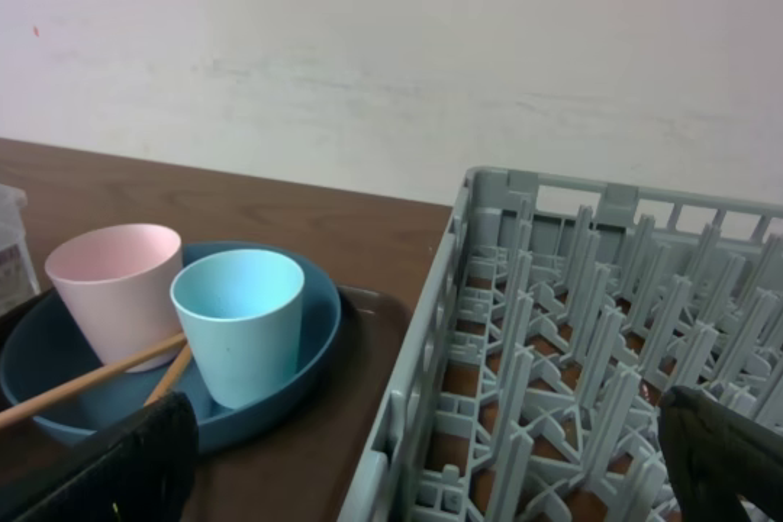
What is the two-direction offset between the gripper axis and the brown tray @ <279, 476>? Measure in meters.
left 0.080 m; down 0.154 m
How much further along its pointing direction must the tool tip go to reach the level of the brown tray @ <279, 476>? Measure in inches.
4.8 in
